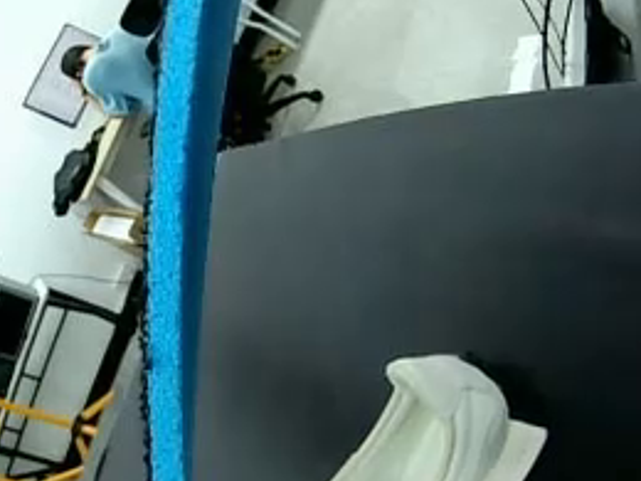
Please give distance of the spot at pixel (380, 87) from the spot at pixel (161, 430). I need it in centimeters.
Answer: Estimated: 226.2 cm.
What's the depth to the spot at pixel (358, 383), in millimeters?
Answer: Close to 485 mm.
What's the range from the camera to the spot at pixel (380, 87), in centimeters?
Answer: Roughly 220.1 cm.
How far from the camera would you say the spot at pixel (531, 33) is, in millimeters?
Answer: Estimated at 1618 mm.
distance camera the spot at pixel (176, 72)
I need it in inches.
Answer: I'd say 2.5 in.
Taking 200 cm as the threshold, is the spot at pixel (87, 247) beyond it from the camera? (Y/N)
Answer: Y
